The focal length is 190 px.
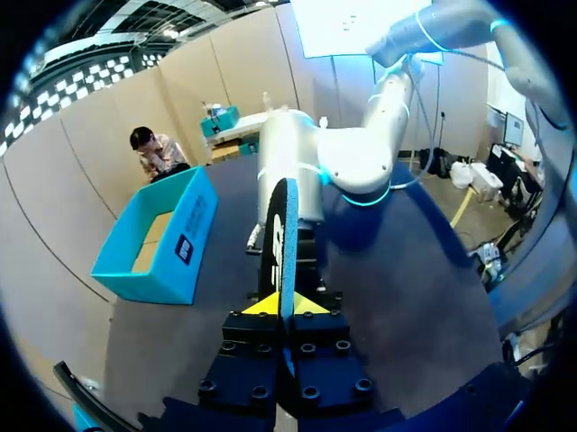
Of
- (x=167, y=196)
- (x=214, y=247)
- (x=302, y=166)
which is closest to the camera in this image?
(x=302, y=166)

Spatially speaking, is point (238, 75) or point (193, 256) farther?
point (238, 75)

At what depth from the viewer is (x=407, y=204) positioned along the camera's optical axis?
43.3 centimetres

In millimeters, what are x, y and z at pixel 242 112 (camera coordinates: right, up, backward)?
(-489, 1189, -1806)

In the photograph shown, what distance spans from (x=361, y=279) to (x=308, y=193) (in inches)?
8.08

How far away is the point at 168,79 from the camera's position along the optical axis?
1.505 meters

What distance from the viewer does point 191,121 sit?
192.2cm

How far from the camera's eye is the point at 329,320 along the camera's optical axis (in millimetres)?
80

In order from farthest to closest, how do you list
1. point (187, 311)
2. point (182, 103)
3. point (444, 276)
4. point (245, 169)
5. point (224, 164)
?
point (182, 103) > point (224, 164) > point (245, 169) > point (187, 311) > point (444, 276)

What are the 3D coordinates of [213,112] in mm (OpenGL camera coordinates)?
(-663, 980, -1427)

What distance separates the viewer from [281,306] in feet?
0.299

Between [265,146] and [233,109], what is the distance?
1.611 metres

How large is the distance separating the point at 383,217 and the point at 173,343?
56.6 centimetres

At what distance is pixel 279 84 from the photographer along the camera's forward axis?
1530 millimetres

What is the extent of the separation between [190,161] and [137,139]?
1.353m

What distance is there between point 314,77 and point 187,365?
2.070 m

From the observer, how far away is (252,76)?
4.935ft

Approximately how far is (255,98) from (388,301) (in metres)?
2.048

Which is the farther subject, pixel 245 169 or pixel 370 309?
pixel 245 169

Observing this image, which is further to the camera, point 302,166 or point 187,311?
point 187,311

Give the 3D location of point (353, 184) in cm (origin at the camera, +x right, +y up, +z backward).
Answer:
(9.0, 4.8, -24.1)

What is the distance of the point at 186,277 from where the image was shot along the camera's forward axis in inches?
14.20

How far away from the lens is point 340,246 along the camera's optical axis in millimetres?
396
